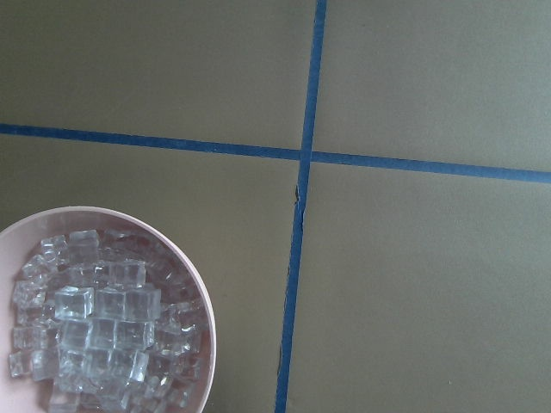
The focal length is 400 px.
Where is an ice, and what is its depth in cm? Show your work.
Location: (73, 301)
Opposite edges: (55, 302), (93, 302)
Size in pixels = 93 − 55 = 38 px
Actual size ≈ 3.0 cm
Distance = focal length × actual size / size in pixels = 400 × 3.0 / 38 = 31.6 cm
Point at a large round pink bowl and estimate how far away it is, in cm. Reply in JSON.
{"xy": [21, 395], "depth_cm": 33.1}
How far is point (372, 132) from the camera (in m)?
0.381
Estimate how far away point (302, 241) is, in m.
0.379
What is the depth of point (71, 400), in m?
0.336
